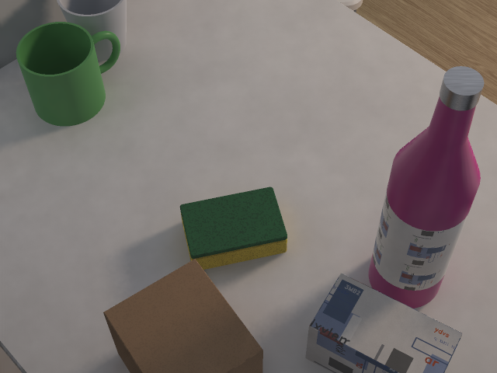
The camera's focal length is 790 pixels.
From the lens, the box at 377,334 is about 71.8 cm away.
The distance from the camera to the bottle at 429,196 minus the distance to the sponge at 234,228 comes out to -17.5 cm.
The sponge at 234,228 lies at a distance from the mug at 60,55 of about 33.6 cm.
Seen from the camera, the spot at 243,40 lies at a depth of 104.4 cm.
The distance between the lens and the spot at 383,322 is 72.5 cm.
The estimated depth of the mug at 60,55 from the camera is 98.3 cm.
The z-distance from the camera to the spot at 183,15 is 107.4 cm.
